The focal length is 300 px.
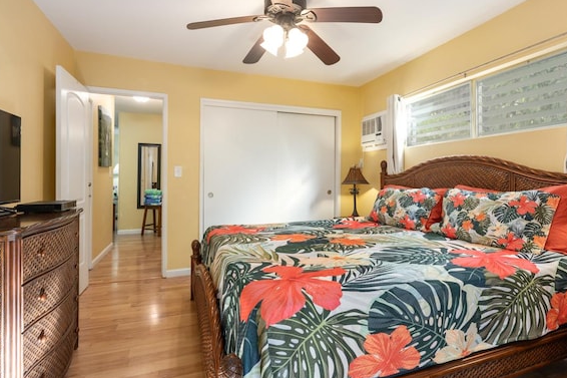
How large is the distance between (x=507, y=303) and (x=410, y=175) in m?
1.94

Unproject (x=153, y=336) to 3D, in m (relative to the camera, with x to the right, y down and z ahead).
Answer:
(-0.92, 1.04, 2.21)

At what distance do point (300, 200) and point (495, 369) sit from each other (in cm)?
290

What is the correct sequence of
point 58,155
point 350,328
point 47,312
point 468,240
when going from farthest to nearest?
1. point 58,155
2. point 468,240
3. point 47,312
4. point 350,328

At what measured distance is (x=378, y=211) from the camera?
9.35 feet

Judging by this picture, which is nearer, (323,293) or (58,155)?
(323,293)

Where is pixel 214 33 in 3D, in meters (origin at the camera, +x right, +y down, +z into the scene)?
(-0.62, -1.41, 2.72)

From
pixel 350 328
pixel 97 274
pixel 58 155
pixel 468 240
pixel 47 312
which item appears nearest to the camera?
pixel 350 328

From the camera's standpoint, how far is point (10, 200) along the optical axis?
1.79 metres

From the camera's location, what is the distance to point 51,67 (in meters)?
2.64

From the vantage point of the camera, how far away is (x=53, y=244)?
1600 millimetres

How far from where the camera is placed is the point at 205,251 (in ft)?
7.71

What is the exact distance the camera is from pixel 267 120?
390 centimetres

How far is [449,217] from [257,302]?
5.58ft

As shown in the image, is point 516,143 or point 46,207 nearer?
point 46,207

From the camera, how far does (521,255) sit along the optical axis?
1674mm

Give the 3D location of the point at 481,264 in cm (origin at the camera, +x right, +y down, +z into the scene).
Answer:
(100, 38, 151)

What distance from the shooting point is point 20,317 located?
4.28 ft

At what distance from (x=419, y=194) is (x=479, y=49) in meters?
1.33

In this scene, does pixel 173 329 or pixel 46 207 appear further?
pixel 173 329

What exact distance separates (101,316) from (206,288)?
1473mm

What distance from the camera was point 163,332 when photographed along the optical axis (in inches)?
89.3

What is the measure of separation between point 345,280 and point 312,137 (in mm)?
3064
